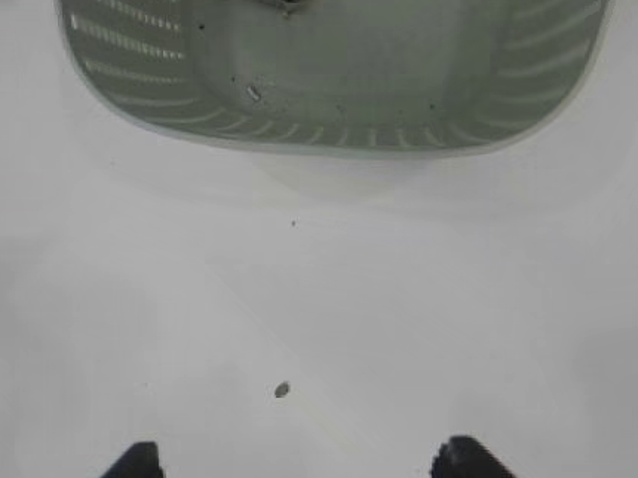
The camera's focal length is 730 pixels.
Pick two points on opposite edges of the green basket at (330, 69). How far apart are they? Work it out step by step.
True size: about 13.8 cm
Opposite edges: (77, 66), (586, 66)
Size in the image = 586 - 77 = 509 px
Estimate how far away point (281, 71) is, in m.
0.289
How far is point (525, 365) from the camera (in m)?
0.297
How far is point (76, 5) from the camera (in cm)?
21.0
